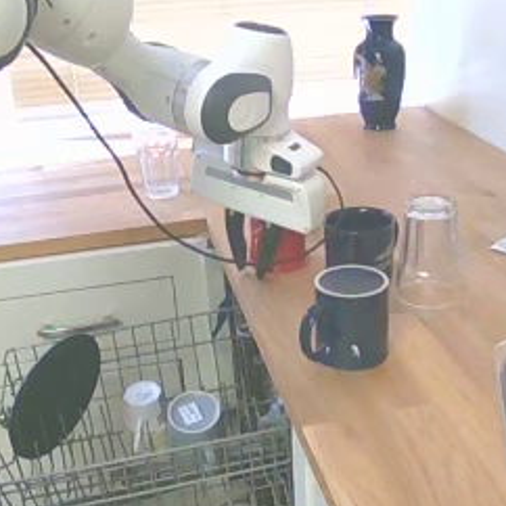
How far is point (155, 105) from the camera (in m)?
0.975
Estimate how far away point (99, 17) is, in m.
0.744
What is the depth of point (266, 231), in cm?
110.9
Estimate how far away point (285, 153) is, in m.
1.028
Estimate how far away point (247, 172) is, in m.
1.065
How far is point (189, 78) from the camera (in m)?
0.942
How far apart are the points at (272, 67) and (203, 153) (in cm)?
17.9
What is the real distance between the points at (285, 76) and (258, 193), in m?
0.163
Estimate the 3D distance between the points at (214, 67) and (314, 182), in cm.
20.3
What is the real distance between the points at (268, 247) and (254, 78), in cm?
26.3
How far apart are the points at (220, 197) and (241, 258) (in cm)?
9.5
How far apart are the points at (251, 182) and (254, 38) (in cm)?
20.0
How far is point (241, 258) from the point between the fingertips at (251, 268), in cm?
2.2
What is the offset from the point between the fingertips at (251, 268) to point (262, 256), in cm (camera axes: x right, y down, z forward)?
1.5, -1.8, -3.5
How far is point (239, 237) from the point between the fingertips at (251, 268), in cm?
5.3
